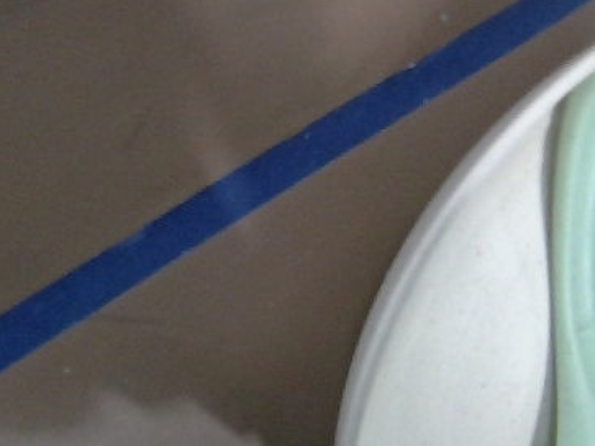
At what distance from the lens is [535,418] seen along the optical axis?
202 mm

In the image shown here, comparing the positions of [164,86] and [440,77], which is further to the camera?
[440,77]

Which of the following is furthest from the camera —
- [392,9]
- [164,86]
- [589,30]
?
[589,30]

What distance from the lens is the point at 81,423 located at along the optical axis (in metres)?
0.179

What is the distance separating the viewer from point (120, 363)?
0.180 metres

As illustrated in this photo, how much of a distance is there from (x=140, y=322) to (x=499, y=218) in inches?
3.51

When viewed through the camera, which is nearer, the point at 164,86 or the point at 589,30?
the point at 164,86

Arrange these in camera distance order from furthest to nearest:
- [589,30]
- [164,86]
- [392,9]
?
[589,30]
[392,9]
[164,86]

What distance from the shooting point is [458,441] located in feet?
0.634

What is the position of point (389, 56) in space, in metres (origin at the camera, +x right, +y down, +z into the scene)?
(0.023, -0.042, 0.195)

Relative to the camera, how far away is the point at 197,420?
0.636ft

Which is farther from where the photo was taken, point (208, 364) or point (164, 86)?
point (208, 364)

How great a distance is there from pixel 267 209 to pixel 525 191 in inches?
2.45

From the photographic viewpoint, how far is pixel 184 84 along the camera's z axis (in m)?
0.172

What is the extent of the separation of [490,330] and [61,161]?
11.0cm

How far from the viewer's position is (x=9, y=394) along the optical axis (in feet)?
0.561

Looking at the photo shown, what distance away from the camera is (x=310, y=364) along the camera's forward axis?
0.210m

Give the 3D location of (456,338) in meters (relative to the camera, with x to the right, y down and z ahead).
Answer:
(0.039, 0.028, 0.189)

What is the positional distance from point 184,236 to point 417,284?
0.056m

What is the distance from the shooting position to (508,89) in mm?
217

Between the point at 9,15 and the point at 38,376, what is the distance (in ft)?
0.259

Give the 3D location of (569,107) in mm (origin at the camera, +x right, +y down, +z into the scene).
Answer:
(64, -27, 183)

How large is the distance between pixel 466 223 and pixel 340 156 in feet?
0.118
